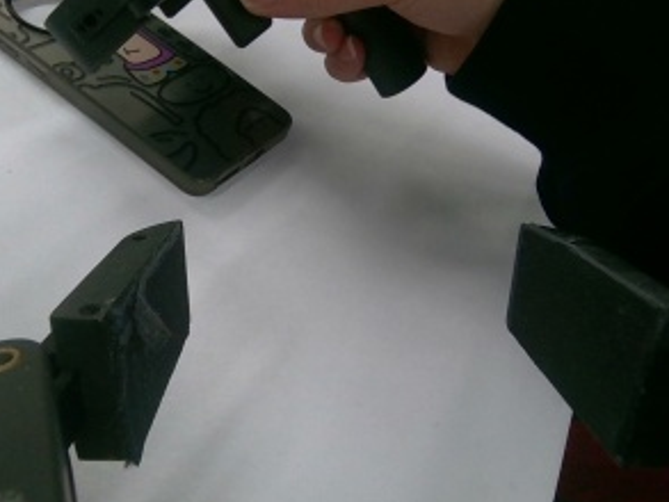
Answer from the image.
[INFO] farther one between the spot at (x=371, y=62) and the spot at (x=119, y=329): The spot at (x=371, y=62)
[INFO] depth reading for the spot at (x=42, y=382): 5.9 cm
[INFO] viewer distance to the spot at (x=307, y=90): 30.2 cm
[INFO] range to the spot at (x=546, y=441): 21.4 cm
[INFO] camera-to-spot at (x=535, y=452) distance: 20.8 cm
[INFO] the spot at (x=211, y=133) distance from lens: 23.2 cm
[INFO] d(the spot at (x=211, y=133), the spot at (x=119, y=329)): 18.0 cm
